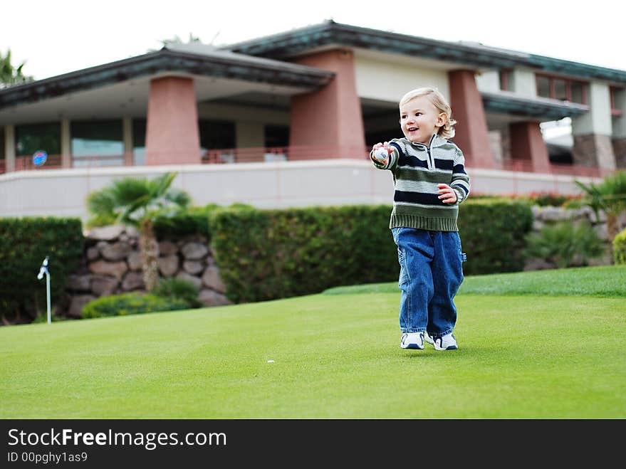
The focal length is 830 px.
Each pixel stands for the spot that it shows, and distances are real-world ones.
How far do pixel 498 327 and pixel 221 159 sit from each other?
1916 cm

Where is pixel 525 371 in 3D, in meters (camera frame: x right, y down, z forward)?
(1.21, 0.79, 4.72)

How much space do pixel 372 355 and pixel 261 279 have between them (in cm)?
1158

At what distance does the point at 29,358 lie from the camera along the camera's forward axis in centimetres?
678

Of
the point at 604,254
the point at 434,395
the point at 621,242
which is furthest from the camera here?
the point at 604,254

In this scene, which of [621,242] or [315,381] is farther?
[621,242]

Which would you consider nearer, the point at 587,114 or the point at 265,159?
the point at 265,159

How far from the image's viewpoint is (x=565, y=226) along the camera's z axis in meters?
19.5

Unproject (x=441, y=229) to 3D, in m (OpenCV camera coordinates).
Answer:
(0.91, -0.04, 5.87)

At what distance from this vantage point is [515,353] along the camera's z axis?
5.48 meters

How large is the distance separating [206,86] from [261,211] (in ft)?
31.3

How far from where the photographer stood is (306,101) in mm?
26688

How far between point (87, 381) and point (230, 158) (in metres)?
20.8

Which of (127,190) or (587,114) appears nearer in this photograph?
(127,190)

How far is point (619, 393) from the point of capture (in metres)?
4.01

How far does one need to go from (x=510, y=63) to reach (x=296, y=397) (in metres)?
26.1

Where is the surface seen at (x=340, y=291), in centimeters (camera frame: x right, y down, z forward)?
(47, 97, 1409)

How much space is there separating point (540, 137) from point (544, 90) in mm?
8870

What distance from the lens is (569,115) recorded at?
35870 millimetres

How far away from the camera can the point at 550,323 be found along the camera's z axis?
6952mm

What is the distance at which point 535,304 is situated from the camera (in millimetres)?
8608

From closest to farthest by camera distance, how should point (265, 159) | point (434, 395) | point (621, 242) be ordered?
1. point (434, 395)
2. point (621, 242)
3. point (265, 159)
